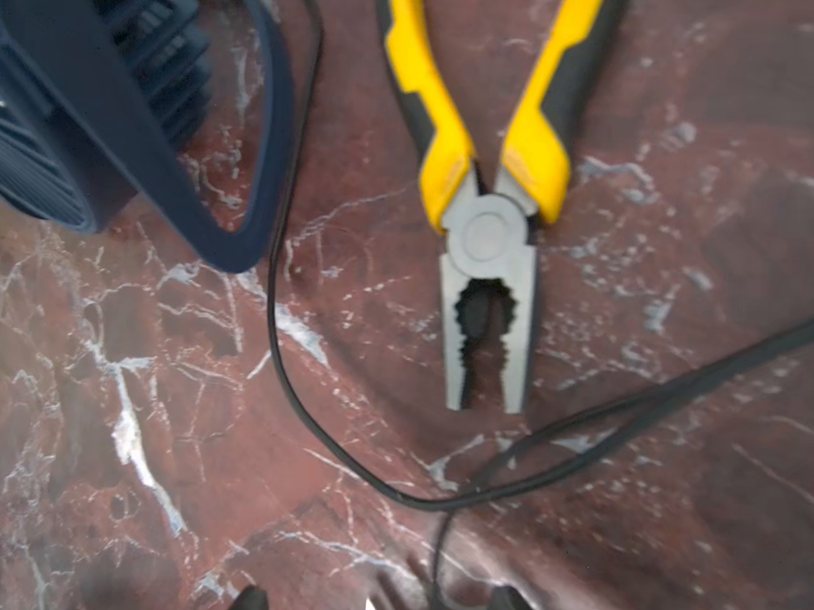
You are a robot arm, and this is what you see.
Query: Seen from the wrist camera, if the arm fetches the dark navy desk fan at column 77, row 95 and brings it back to the gripper's starting point, is the trip back a move to the left?
A. no B. yes
Result: A
Query: In the camera image, which side of the dark navy desk fan at column 77, row 95, left or right, is the one nearer the gripper?
A. right B. left
Result: A
